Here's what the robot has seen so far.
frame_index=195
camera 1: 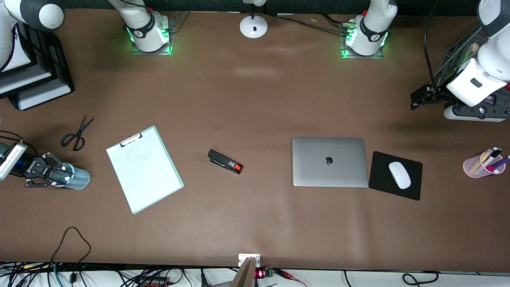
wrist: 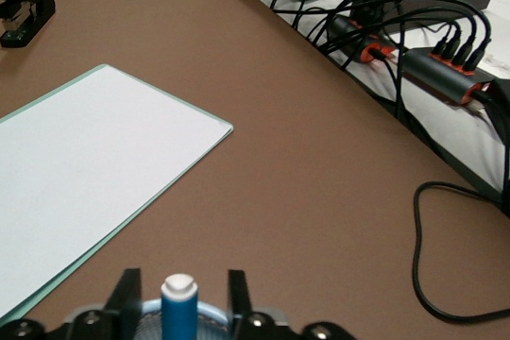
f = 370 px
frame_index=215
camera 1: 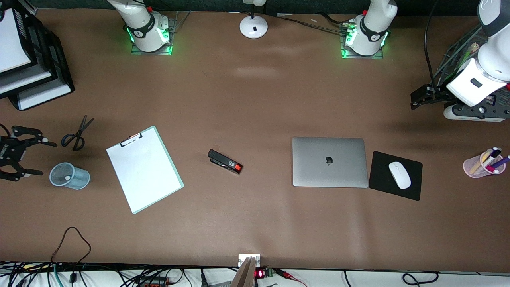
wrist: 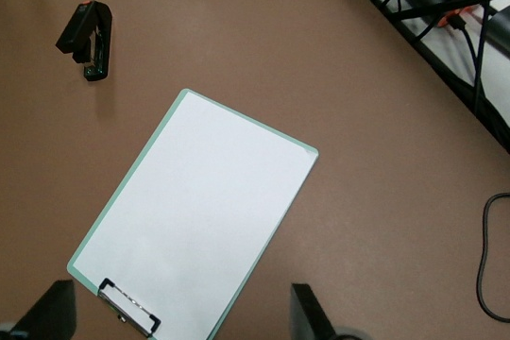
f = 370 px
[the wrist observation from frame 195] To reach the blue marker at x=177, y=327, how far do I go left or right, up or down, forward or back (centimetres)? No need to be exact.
left by 0 cm, down by 0 cm, back by 2 cm

